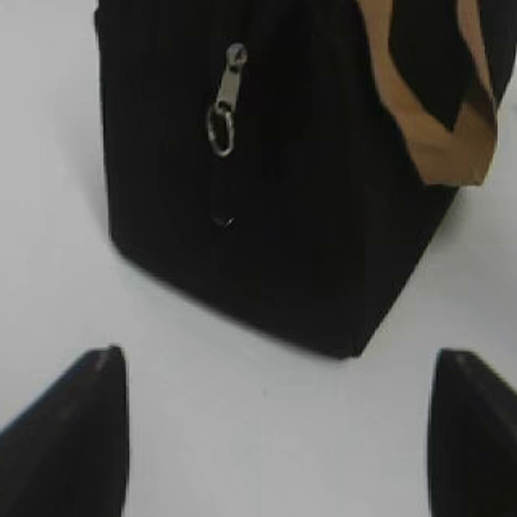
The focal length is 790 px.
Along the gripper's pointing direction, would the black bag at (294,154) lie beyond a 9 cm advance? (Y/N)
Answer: Y
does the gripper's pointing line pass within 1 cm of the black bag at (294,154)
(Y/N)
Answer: N
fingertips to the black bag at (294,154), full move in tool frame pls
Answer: 0.8 cm right, 2.3 cm down and 20.4 cm forward
